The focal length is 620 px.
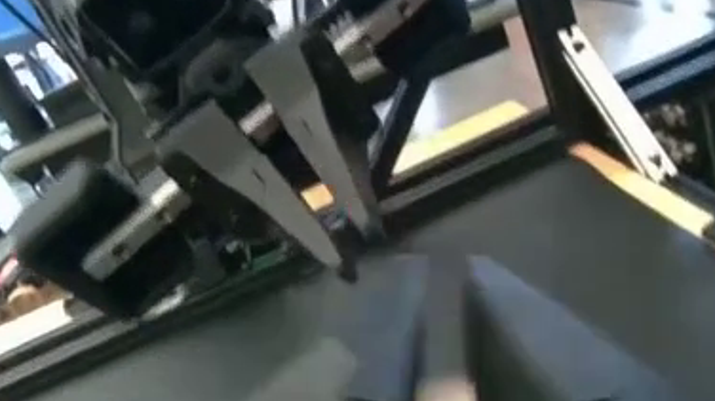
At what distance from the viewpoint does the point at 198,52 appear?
224 mm

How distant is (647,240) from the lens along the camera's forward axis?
0.405 m

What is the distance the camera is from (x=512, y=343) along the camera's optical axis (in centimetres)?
7.9

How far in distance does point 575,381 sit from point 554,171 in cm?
49.5

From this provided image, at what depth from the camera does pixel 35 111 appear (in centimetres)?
91.6

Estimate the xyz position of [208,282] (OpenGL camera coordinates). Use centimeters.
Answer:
(-13.3, -7.3, -56.1)

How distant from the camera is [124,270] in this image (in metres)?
0.234

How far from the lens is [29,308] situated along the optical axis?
2130 millimetres

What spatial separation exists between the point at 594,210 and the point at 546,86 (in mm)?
139

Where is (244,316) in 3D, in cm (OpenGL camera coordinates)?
(-9.5, -9.8, -52.9)

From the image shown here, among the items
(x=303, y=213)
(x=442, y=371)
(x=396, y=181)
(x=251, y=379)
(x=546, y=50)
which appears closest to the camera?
(x=303, y=213)

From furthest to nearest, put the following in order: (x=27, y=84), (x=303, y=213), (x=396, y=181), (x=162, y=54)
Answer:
(x=27, y=84)
(x=396, y=181)
(x=162, y=54)
(x=303, y=213)

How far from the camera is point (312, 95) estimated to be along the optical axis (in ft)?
0.671

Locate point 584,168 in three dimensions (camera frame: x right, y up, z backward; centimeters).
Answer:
(19.5, 2.8, -51.8)

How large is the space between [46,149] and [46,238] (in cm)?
74.4

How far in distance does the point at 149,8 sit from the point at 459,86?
688 millimetres

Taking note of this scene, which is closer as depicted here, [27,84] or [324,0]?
[324,0]

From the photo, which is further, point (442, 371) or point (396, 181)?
point (396, 181)

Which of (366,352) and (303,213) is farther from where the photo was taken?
(303,213)

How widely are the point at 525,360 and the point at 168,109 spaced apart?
18.6cm

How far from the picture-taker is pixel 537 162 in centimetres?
55.7

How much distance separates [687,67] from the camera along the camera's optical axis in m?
0.570
